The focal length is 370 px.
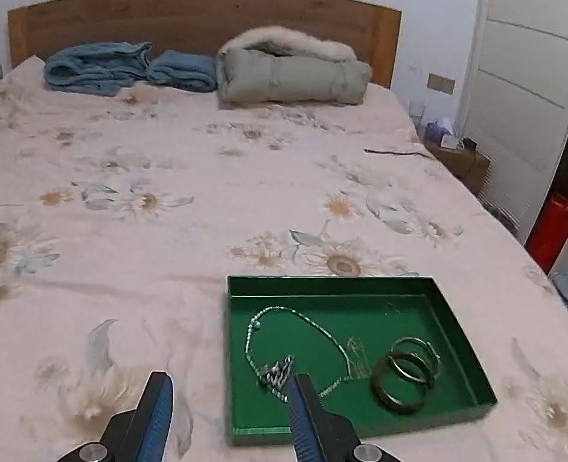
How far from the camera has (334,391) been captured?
14.78 inches

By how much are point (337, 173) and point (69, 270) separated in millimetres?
622

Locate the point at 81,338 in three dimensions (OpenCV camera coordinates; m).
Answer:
(-0.235, 0.121, 0.374)

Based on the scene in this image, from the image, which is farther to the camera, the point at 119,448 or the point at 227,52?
the point at 227,52

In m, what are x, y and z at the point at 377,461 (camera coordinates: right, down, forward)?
(0.024, 0.052, 0.072)

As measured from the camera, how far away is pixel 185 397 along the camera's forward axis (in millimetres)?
339

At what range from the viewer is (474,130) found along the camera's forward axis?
1772 millimetres

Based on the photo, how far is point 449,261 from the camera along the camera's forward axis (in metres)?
0.630

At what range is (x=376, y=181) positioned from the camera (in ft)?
2.869

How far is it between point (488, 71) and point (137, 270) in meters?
1.918

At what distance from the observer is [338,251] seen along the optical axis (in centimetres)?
59.3

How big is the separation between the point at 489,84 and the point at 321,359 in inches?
71.67

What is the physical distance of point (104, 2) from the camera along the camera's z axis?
52.44 inches

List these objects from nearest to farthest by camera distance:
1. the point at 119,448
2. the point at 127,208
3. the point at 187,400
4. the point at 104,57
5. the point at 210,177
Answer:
the point at 119,448 < the point at 187,400 < the point at 127,208 < the point at 210,177 < the point at 104,57

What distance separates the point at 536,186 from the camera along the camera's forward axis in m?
1.332

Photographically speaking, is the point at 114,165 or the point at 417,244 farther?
the point at 114,165

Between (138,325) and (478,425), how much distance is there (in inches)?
16.82
